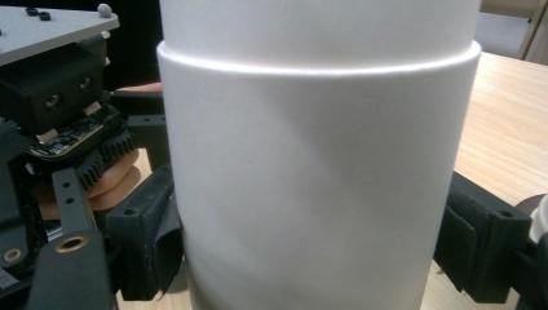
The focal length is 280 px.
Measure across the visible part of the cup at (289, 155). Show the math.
True size ≈ 5.8 cm
Edge pixels: (171, 155), (455, 155)
Size in the image = 455 − 171 = 284 px
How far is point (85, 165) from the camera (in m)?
0.143
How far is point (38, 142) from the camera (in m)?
0.137
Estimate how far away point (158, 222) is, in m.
0.070
